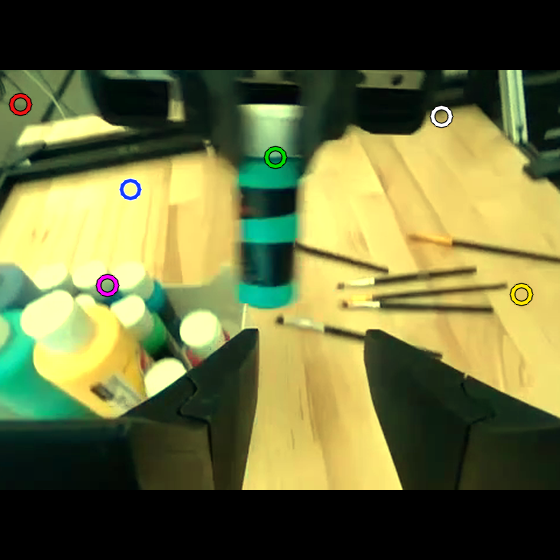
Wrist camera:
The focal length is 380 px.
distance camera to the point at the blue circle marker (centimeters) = 54
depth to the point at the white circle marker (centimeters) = 57
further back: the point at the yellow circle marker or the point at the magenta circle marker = point at the yellow circle marker
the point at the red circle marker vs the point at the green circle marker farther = point at the red circle marker
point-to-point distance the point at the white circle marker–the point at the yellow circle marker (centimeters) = 34
